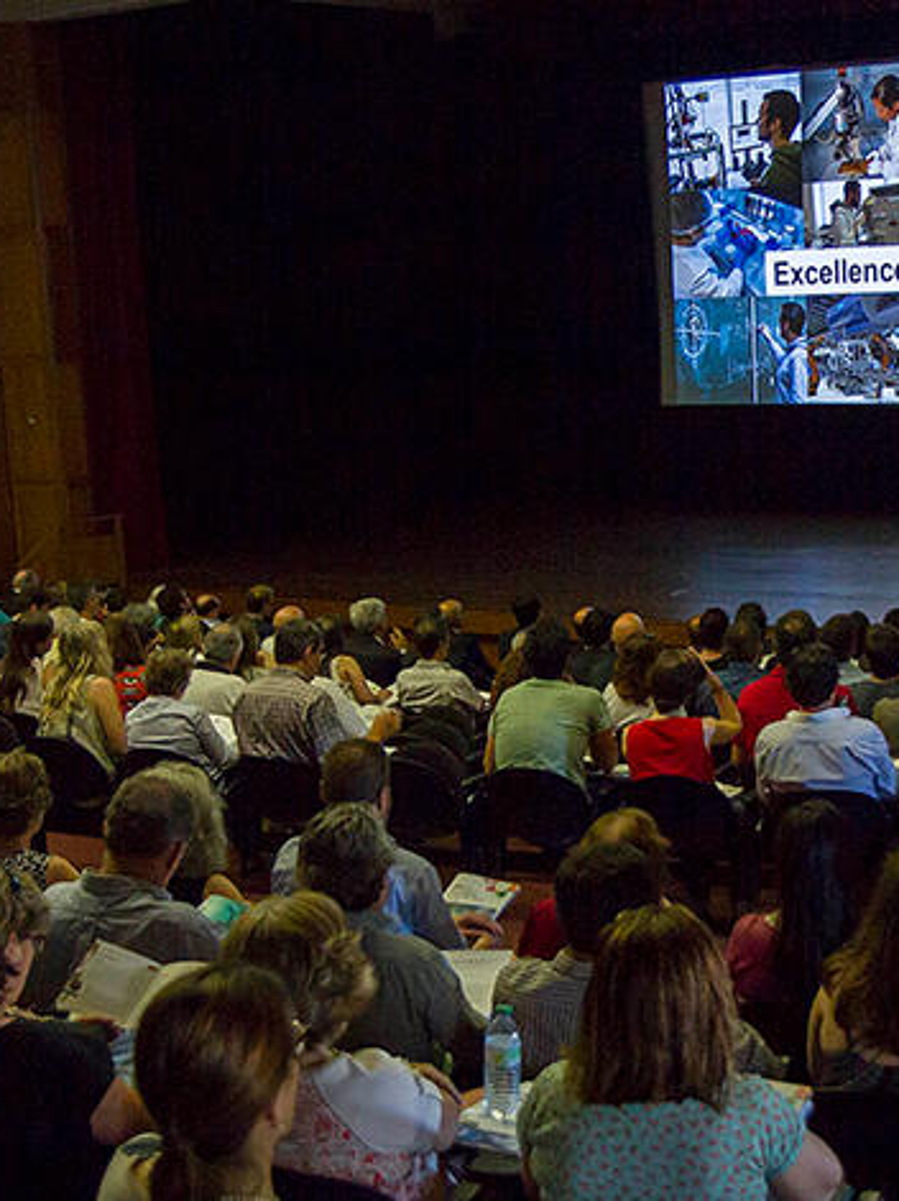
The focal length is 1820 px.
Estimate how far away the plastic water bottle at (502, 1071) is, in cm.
347.7
